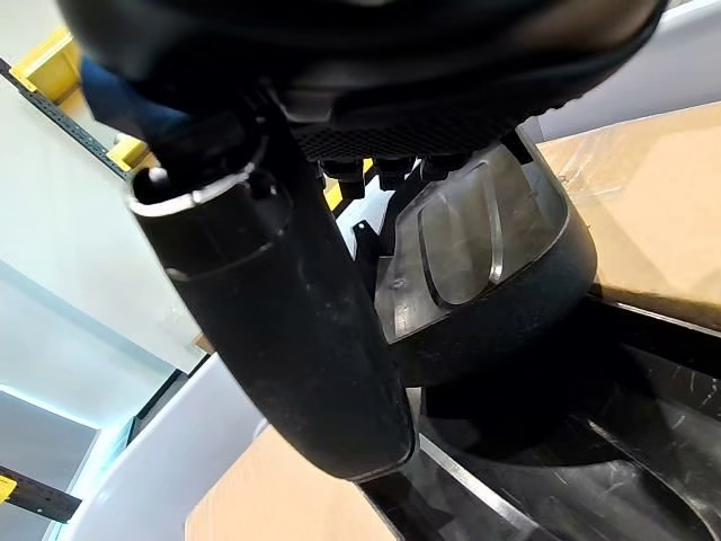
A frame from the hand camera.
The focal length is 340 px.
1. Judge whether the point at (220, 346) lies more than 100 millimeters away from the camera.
no
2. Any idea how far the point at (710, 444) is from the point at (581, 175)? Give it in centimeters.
16.6 centimeters
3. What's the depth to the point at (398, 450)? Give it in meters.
0.082 meters
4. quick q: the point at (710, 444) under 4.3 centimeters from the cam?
no
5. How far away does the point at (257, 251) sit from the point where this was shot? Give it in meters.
0.054 meters
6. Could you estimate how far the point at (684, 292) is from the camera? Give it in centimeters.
12.2 centimeters
